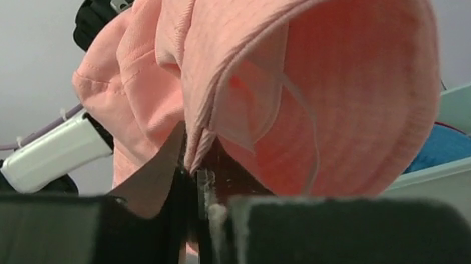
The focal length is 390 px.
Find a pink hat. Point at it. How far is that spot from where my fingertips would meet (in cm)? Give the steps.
Where the fingertips would meet: pixel (194, 127), depth ≈ 14.9 cm
Pink hat: pixel (294, 53), depth ≈ 17.3 cm
Forward = object depth − fingertip depth = 17.3 − 14.9 = 2.4 cm
Right of the fingertips ≈ 4.4 cm
Down from the fingertips ≈ -3.0 cm
Total distance = √(forward² + right² + down²) = √(2.4² + 4.4² + (-3.0)²) = 5.8 cm
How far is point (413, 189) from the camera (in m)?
0.529
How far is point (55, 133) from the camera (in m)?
0.451
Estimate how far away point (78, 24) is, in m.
0.375
